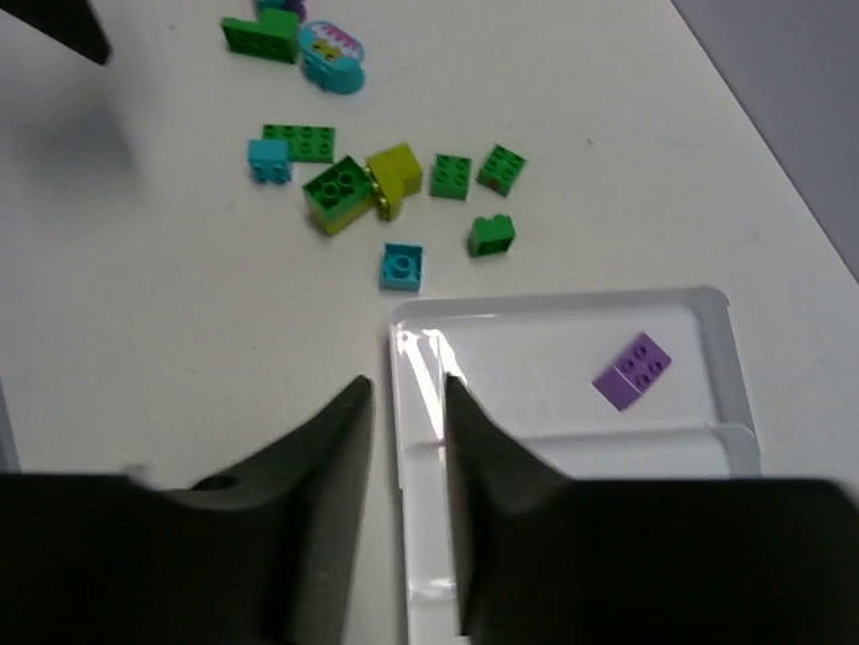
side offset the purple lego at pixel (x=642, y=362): right by 17.2 centimetres
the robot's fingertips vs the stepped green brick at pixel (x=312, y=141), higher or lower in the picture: lower
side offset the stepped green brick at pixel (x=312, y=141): left by 9.9 centimetres
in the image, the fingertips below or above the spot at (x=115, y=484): above
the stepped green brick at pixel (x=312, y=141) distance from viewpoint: 45.8 centimetres
